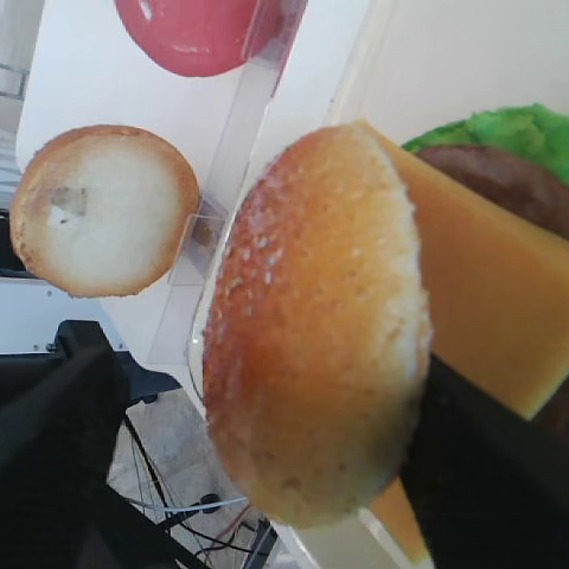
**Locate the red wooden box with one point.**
I can't spot any red wooden box.

**Give a pixel on a sesame top bun, and its distance along the optical axis in centimetres.**
(317,321), 9.7 centimetres

